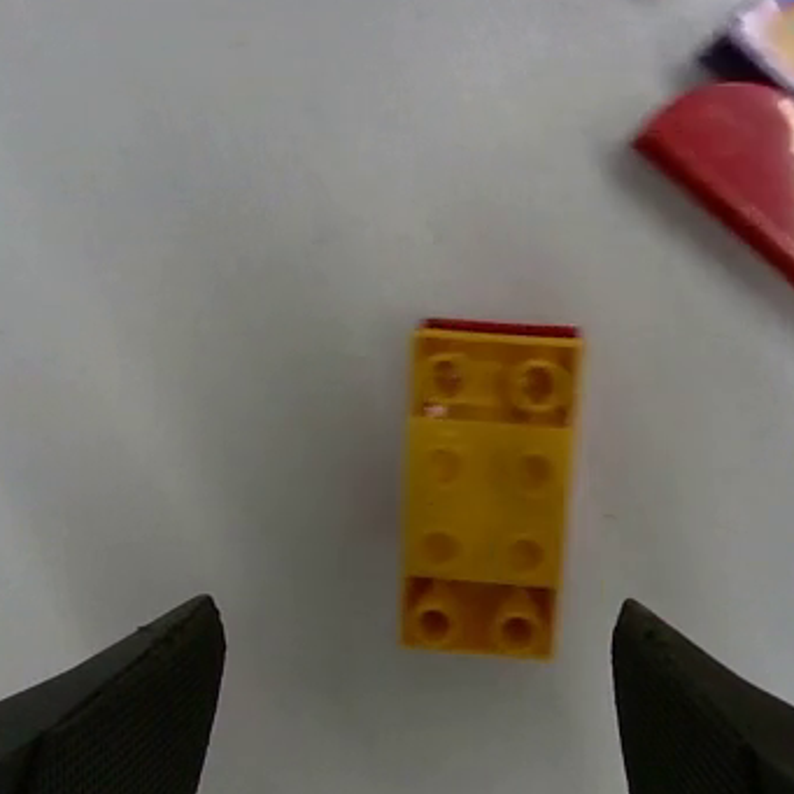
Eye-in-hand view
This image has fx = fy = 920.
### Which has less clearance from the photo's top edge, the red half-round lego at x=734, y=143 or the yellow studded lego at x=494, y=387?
the red half-round lego

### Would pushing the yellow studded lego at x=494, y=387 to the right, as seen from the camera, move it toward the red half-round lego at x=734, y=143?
yes

